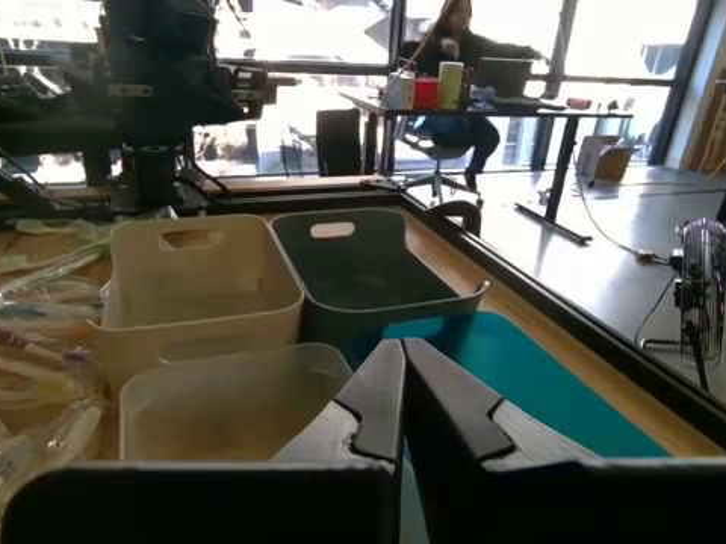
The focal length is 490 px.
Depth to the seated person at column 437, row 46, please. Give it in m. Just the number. 2.596
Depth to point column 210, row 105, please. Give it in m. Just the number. 0.482
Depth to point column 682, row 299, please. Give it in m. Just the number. 1.680
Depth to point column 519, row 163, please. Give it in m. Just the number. 4.192
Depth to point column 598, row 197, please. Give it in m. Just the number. 3.770
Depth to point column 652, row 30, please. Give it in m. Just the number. 4.265
